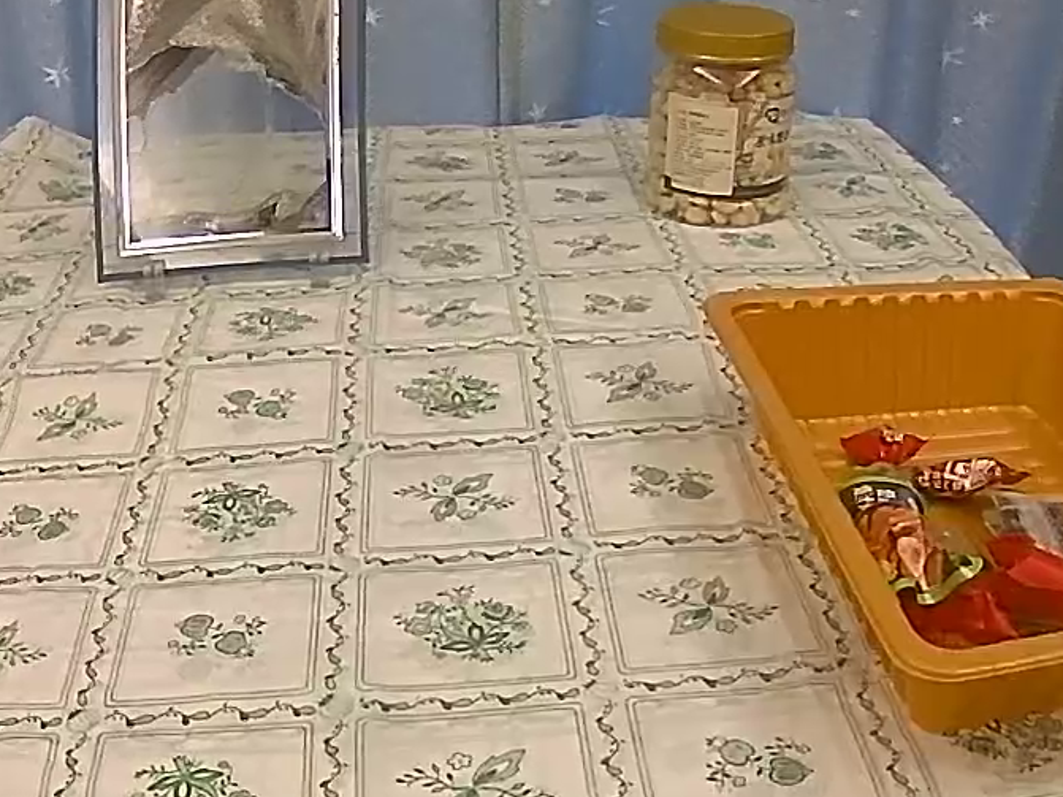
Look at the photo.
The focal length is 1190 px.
Question: If you faced the camera, which of your ears, right or left, would be farther from the jar?
Answer: right

Question: Does dragging the jar rightward take it away from the middle of the image?
Answer: yes

